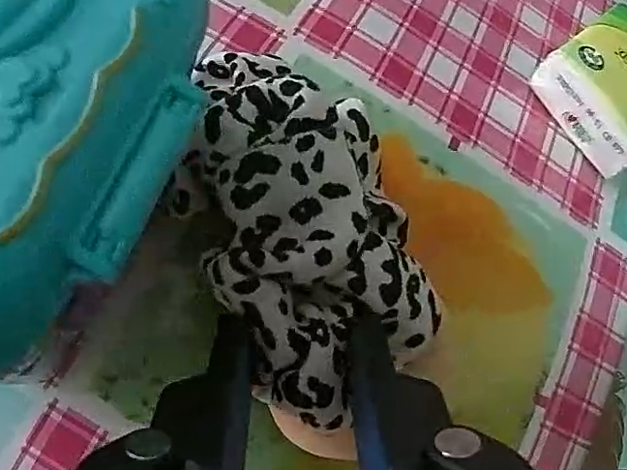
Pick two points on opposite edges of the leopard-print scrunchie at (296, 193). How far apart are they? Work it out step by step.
Physical size ≈ 4.3 cm
Opposite edges: (209, 286), (393, 202)
Size in the image = √((393 − 209)² + (286 − 202)²) = 202 px
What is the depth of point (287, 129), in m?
0.120
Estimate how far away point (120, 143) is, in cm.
7.0
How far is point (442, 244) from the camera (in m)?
0.166
